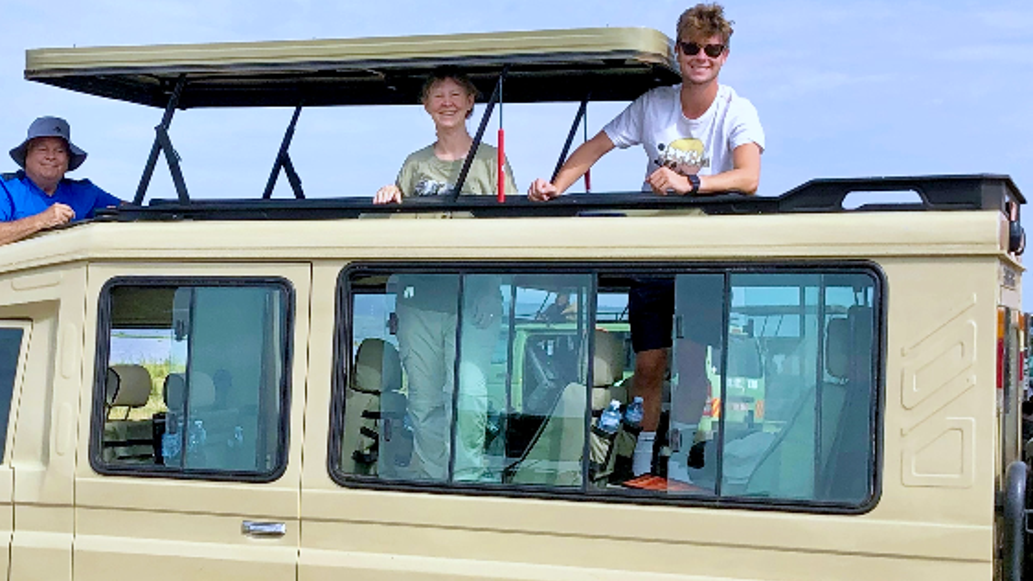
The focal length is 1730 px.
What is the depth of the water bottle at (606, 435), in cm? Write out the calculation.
Opposite edges: (611, 400), (597, 480)
Real size ~ 27.6 cm
Size in the image = sqrt((611 - 597)**2 + (480 - 400)**2) = 81 px
Distance = focal length * real size / size in the image = 1730 * 27.6 / 81 = 589.5 cm
